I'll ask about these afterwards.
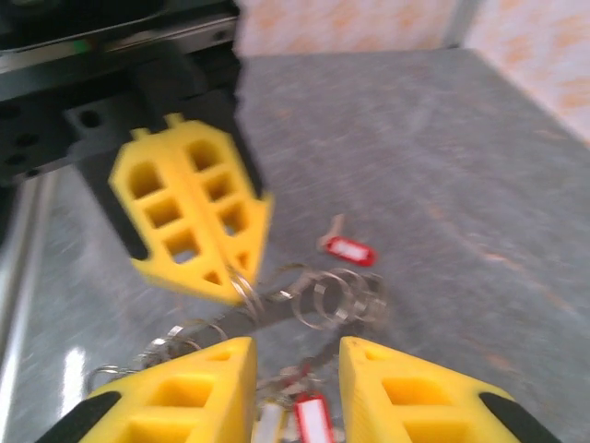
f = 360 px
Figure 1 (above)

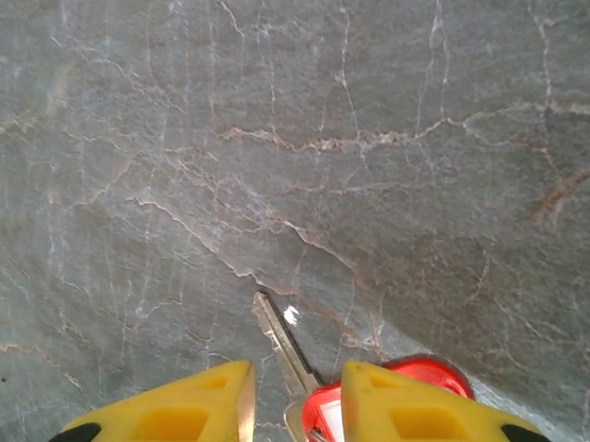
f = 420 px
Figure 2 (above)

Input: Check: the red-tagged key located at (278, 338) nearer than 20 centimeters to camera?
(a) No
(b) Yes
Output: (b)
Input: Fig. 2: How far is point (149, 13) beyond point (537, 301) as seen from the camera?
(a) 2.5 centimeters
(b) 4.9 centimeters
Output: (b)
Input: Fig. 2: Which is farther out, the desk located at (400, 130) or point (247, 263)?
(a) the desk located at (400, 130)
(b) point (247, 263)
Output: (b)
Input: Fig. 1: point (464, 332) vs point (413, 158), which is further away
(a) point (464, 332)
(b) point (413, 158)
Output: (b)
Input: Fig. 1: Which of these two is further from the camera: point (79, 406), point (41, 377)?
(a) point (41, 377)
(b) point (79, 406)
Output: (a)
